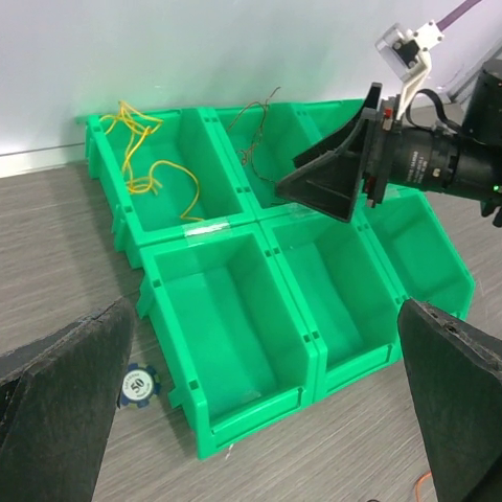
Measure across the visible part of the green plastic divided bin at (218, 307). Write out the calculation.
Physical span ≈ 18.8 cm
Opposite edges: (179, 239), (268, 425)
Span in the image = √((268 − 179)² + (425 − 239)²) = 206 px
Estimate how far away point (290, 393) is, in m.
0.424
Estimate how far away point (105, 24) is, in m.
0.391
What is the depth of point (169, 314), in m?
0.372
